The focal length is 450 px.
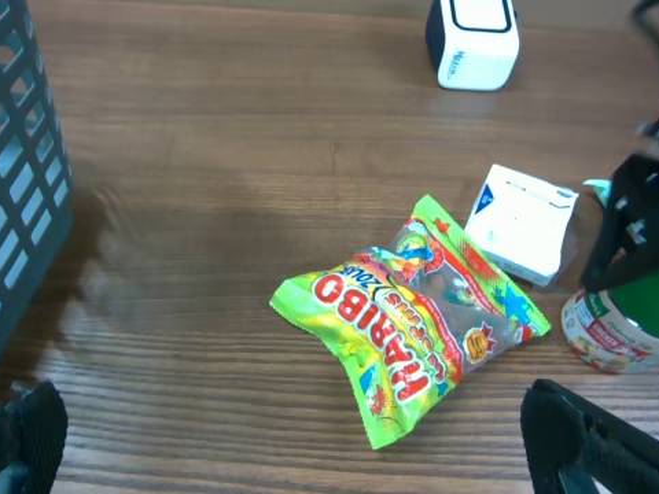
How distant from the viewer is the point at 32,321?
1.025ft

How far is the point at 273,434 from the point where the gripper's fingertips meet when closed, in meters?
0.22

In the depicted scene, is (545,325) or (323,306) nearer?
(323,306)

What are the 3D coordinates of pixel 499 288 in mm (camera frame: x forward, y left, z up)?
(364, -134, -33)

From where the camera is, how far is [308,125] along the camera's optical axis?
48.2cm

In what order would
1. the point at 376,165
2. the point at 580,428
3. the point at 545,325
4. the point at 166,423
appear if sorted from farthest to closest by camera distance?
the point at 376,165, the point at 545,325, the point at 166,423, the point at 580,428

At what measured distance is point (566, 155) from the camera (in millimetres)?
506

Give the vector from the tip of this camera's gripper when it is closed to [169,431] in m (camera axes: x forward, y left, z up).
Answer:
(0.188, 0.097, -0.087)

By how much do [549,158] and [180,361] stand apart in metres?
0.43

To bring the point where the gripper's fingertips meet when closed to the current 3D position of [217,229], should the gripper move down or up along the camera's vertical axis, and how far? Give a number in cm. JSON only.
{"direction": "up", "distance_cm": 4.9}

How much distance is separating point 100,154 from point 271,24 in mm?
313

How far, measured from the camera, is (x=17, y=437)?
73 mm

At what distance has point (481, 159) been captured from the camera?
1.588 ft

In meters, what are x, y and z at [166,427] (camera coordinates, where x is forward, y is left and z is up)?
(0.284, 0.107, -0.119)

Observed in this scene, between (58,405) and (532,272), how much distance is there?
362mm

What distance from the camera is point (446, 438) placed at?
1.007 feet

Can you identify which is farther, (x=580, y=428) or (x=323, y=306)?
(x=323, y=306)

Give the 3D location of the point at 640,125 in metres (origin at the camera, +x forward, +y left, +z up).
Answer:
(0.558, -0.372, 0.146)

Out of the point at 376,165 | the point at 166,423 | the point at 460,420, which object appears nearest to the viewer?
the point at 166,423

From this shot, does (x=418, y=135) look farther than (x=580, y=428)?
Yes

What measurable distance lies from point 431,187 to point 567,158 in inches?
6.74

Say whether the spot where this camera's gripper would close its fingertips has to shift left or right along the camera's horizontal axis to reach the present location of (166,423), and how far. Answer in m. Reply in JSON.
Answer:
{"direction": "left", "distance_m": 0.100}

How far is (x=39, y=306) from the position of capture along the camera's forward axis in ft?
1.05

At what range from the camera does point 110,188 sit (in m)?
0.40

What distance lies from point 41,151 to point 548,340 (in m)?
0.40

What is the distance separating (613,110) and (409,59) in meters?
0.26

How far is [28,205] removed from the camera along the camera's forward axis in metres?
0.28
